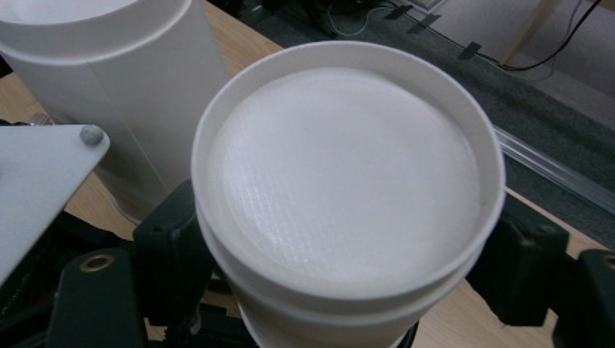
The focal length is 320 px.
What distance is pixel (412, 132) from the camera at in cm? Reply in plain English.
It's about 6.8 cm away.
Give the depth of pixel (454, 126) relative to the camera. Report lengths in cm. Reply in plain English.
Roughly 8.3 cm from the viewpoint.
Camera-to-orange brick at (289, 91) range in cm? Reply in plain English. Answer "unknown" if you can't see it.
unknown
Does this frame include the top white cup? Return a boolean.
true
